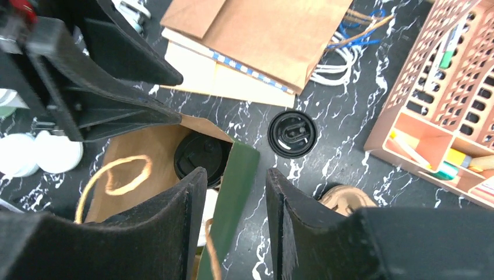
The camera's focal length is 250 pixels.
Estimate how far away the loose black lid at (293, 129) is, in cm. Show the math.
Actual size: about 8.7 cm
Endpoints: (287, 158), (297, 111)
Size in pixels = sqrt((297 - 287)^2 + (158 - 111)^2) = 48 px
Depth = focal length * actual size / size in pixels = 250 * 8.7 / 48 = 45.3 cm
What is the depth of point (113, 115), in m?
0.189
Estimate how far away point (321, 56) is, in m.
0.427
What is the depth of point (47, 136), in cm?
49.5
